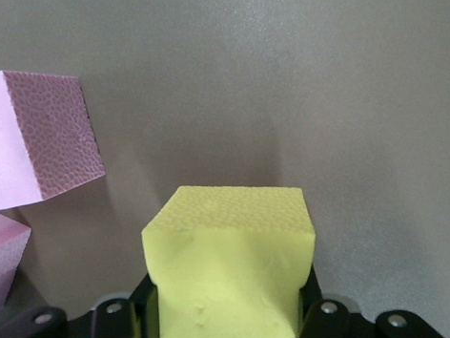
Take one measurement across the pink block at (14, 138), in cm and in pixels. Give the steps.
Physical span ≈ 5.9 cm
Endpoints: (0, 72), (28, 203)
Apparent span = √((28 − 0)² + (203 − 72)²) = 134 px
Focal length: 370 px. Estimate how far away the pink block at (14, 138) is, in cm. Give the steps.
Depth = focal length × physical span ÷ apparent span = 370 × 5.9 ÷ 134 = 16.3 cm
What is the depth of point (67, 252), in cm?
23.1
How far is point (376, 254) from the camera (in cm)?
21.9
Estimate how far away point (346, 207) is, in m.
0.216
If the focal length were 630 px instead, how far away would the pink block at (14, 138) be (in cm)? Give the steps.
Depth = focal length × physical span ÷ apparent span = 630 × 5.9 ÷ 134 = 27.7 cm
